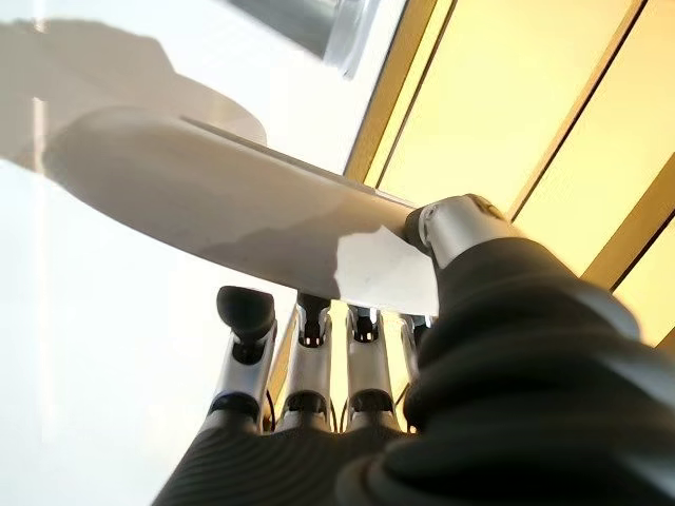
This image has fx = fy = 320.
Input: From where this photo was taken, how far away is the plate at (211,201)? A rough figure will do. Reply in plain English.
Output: I'd say 11 cm.
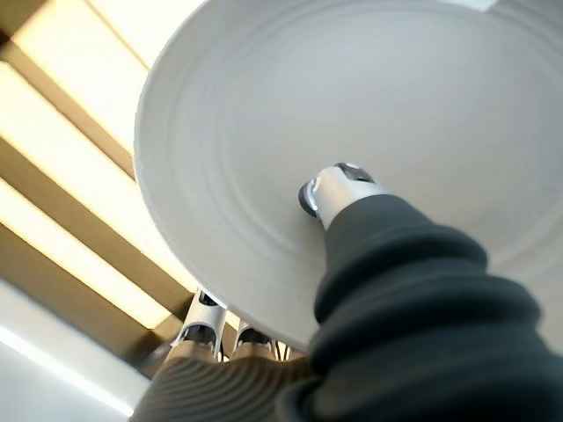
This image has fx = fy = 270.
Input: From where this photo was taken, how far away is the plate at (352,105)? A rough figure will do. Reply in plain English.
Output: I'd say 14 cm.
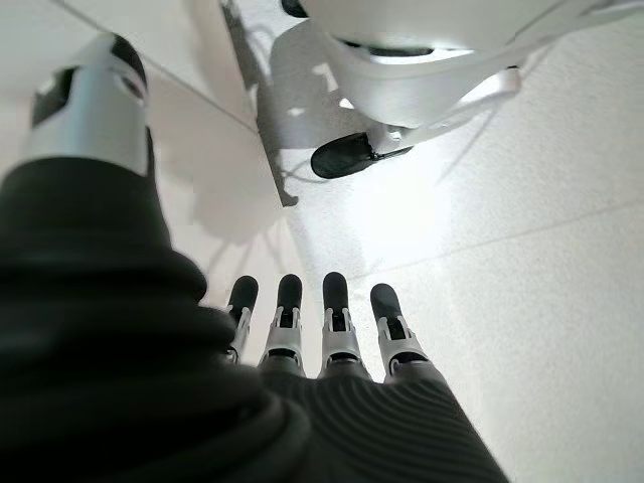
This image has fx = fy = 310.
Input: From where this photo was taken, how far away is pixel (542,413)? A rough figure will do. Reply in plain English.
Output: I'd say 58 cm.
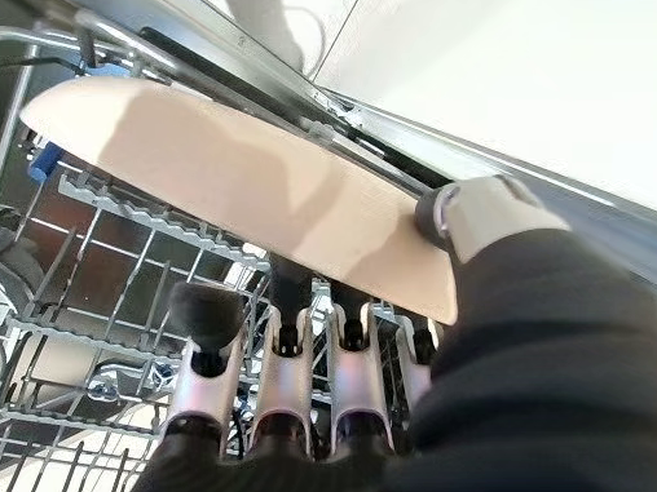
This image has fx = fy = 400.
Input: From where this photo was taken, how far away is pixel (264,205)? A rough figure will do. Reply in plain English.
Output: I'd say 10 cm.
